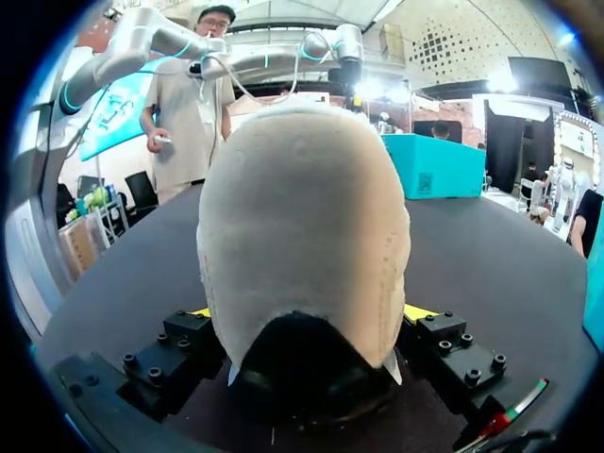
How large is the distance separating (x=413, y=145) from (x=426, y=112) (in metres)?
5.82

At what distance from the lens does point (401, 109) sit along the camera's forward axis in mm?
4311

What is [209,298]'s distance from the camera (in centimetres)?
5.5

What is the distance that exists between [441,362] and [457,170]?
49.0cm

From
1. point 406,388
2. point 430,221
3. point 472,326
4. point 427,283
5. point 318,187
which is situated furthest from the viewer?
point 430,221

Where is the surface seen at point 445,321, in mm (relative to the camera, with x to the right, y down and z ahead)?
(54, 37, 64)

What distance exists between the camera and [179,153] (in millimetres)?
663

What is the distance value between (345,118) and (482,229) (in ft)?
1.10

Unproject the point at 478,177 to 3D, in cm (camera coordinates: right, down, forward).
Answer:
(45.6, -15.3, 40.5)

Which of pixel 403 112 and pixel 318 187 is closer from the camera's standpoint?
pixel 318 187

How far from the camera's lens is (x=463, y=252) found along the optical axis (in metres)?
0.20

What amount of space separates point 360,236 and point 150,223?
47.9cm

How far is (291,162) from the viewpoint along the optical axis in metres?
0.05

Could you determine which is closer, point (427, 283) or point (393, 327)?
point (393, 327)

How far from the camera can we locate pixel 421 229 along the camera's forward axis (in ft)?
0.84

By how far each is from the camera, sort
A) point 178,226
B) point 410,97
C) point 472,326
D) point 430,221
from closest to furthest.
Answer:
point 472,326 → point 430,221 → point 178,226 → point 410,97

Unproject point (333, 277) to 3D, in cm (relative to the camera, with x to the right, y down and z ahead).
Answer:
(0.4, 1.1, 4.9)

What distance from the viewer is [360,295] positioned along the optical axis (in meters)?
0.05

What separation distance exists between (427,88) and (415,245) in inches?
253.93

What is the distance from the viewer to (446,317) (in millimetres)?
68

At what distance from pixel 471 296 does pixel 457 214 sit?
238 mm

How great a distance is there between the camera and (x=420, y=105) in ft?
13.74

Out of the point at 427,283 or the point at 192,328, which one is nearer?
the point at 192,328
